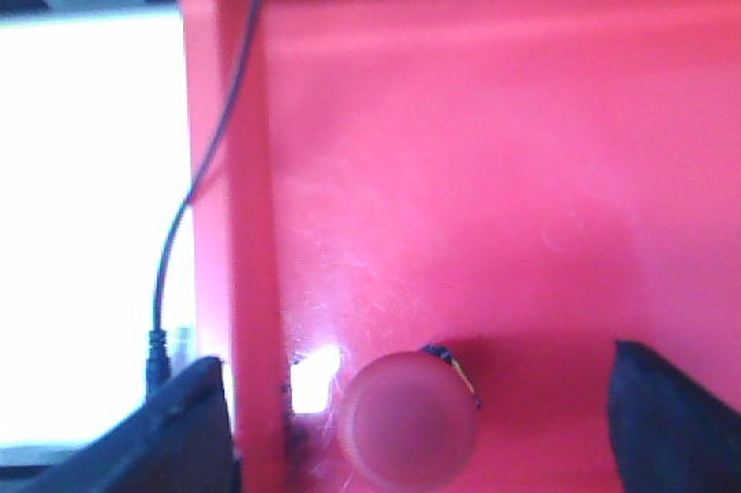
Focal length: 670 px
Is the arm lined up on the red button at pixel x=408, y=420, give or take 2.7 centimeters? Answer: Nope.
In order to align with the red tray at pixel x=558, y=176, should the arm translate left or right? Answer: Right.
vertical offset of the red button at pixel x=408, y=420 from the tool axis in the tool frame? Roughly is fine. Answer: 4 centimeters down.
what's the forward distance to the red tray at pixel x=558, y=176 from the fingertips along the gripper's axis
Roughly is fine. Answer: 16 centimeters.
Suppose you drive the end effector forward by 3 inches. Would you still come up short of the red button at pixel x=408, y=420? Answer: Nope.
